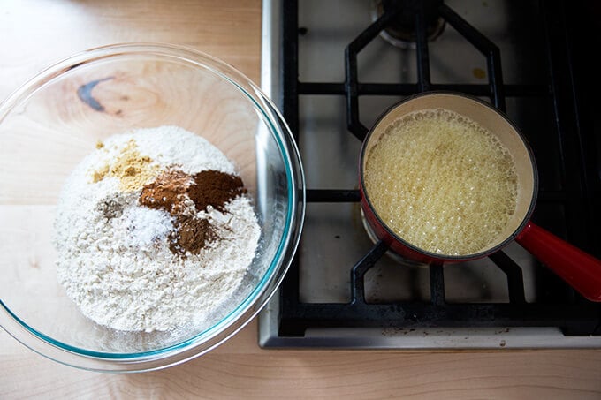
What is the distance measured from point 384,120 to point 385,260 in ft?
0.63

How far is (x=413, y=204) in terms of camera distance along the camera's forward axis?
58 centimetres

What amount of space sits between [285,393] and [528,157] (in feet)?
1.30

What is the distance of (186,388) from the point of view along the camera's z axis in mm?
634

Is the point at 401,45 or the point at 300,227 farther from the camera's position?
the point at 401,45

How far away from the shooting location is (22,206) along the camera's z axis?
0.67m

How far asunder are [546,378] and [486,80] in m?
0.40

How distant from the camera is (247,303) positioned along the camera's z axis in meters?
0.59

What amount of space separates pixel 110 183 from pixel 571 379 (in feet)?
2.02

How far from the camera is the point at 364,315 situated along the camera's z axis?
0.60 metres

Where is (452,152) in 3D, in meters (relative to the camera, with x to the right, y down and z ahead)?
(0.18, -0.06, 0.60)

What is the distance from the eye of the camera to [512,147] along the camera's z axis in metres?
0.58

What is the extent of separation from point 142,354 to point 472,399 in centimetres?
40

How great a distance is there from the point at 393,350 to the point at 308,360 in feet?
0.35

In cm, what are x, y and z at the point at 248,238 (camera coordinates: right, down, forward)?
(-6, 5, 63)

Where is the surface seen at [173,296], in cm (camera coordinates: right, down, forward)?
(-15, 11, 59)

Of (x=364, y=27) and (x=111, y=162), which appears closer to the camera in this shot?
(x=111, y=162)

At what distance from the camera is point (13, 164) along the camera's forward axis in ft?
2.23

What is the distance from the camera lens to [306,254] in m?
0.66

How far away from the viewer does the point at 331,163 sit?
0.69 m

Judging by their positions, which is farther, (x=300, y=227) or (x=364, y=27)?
(x=364, y=27)
